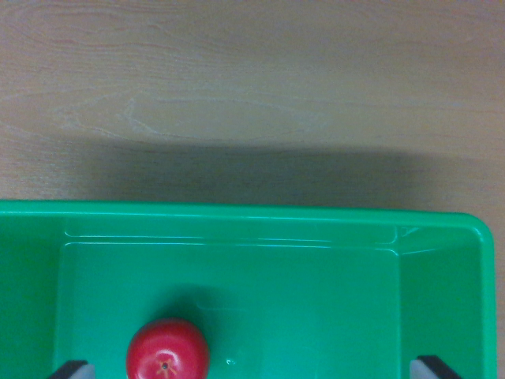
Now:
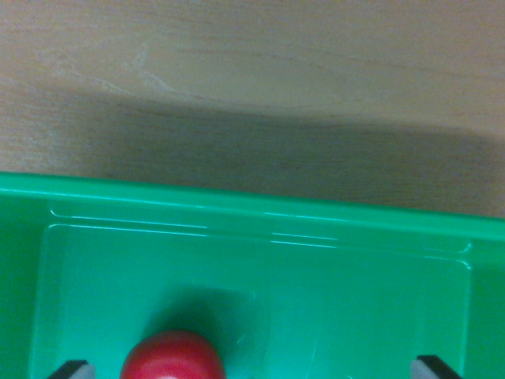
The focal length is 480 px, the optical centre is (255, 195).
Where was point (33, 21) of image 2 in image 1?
[44, 87]
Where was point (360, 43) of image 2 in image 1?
[299, 87]
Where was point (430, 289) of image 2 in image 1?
[368, 274]
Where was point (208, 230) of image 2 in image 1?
[190, 239]
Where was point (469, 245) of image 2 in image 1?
[396, 235]
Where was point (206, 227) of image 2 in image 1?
[188, 237]
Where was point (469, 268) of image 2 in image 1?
[397, 255]
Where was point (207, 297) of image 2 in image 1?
[192, 292]
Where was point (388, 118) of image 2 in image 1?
[325, 142]
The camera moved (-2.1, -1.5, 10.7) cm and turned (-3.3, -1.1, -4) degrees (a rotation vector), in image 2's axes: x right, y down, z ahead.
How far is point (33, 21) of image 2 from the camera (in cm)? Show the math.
In image 1: (44, 87)
Lens distortion: small
Corrected for the turn = (44, 87) rotated by (3.3, 1.1, 4) degrees = (61, 44)
Shift in x = 61 - 33 = 28 px
Pixels from centre = 61 - 255 = -194 px
Depth = (focal length × move right - pixels from centre × move ahead) / shift = (480 × (-2.1) - (-194) × 10.7) / 28 = (-1008 - (-2075.8)) / 28 = 1067.8 / 28 = 38.1 cm
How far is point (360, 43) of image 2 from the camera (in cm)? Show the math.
In image 1: (299, 87)
Lens distortion: small
Corrected for the turn = (299, 87) rotated by (3.3, 1.1, 4) degrees = (318, 61)
Shift in x = 318 - 360 = -42 px
Pixels from centre = 318 - 255 = 63 px
Depth = (focal length × move right - pixels from centre × move ahead) / shift = (480 × (-2.1) - 63 × 10.7) / (-42) = (-1008 - 674.1) / (-42) = -1682.1 / (-42) = 40.0 cm
